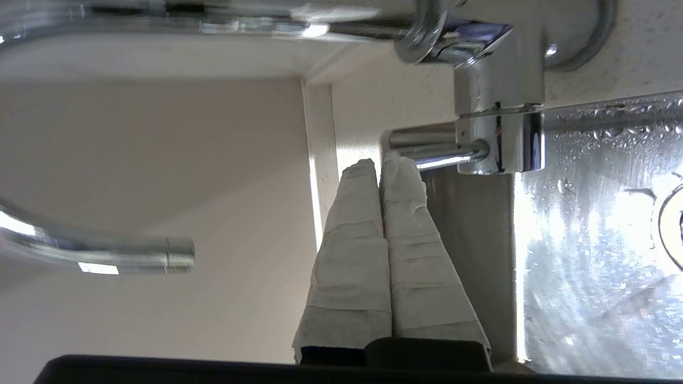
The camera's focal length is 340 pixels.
Please report the distance between the lens and the point at [175, 256]. Measure in metres.
0.238 m
Please report the distance between the lens and the point at [122, 317]. Measure in metres.
0.498 m
Please report the distance between the lens and the point at [111, 89]. Measure in metres.
0.478 m
Please report the distance between the lens and the point at [481, 202]. Measure in metres.
0.515 m
Please report the distance between the lens and the point at [150, 218]. Measure in metres.
0.504 m
Please report the distance between the lens and the point at [603, 245]. Measure in metres.
0.395 m
What is the depth value of the point at [104, 258] in metres?
0.212 m
